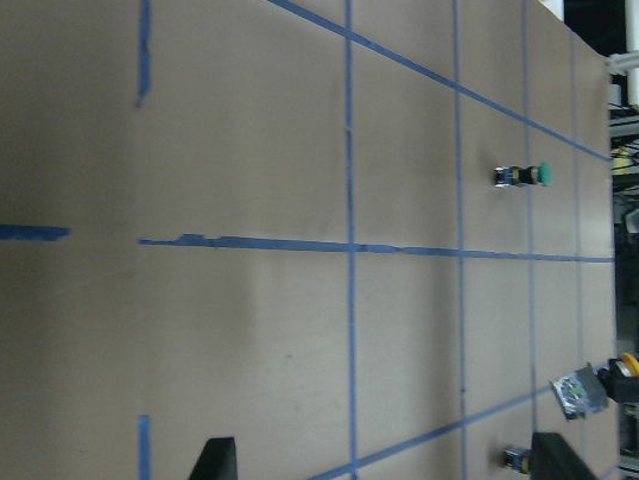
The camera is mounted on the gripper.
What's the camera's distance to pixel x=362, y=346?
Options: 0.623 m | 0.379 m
0.623 m
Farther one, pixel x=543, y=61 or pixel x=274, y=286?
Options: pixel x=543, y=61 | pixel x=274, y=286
pixel x=543, y=61
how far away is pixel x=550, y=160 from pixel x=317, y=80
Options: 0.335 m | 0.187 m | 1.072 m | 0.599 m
0.599 m
